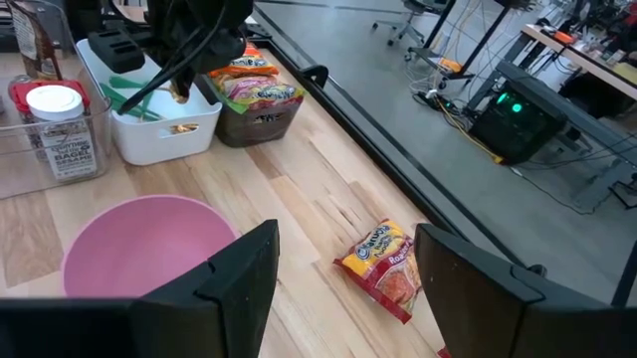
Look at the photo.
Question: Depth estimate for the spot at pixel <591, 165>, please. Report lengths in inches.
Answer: 114.2

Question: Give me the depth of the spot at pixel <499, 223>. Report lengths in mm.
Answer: 2156

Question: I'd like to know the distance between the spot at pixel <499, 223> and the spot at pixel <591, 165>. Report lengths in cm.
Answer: 152.3

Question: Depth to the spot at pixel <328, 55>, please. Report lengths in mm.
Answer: 3015

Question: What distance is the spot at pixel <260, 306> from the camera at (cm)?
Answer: 8.4

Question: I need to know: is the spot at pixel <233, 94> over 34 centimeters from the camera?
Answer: Yes

